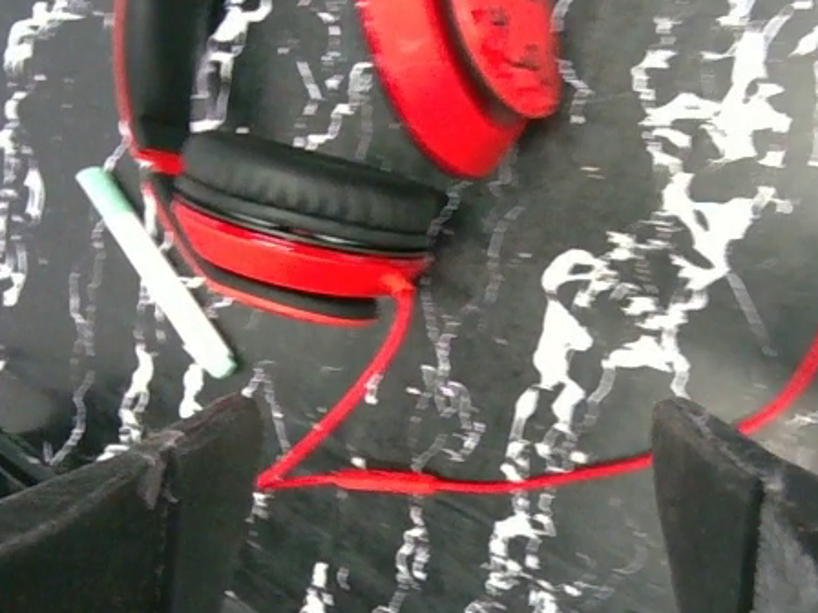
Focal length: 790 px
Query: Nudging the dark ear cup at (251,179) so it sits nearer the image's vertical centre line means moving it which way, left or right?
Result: right
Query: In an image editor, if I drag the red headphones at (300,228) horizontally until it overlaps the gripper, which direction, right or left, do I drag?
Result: right
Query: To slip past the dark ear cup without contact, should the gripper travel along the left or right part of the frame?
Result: right
